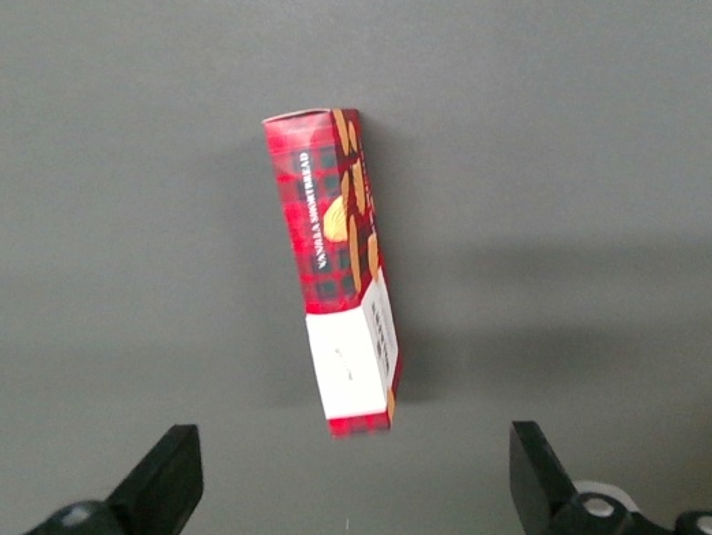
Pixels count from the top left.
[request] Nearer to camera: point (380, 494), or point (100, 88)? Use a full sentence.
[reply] Comparing point (380, 494) and point (100, 88), the smaller distance from the camera belongs to point (100, 88).
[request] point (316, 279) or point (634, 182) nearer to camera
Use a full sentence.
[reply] Measured from the camera, the closer of point (316, 279) and point (634, 182) is point (316, 279).
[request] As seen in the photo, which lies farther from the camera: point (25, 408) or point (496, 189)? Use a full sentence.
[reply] Of point (25, 408) and point (496, 189), the one farther from the camera is point (25, 408).
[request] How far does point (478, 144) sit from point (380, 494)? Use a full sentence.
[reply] Between point (380, 494) and point (478, 144), the distance is 32.6 centimeters.
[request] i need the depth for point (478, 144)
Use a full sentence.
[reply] From the viewpoint of this photo, point (478, 144) is 39.2 centimeters away.
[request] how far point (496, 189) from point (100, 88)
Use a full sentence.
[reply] Going straight from point (496, 189) to point (100, 88) covers 31.5 centimeters.
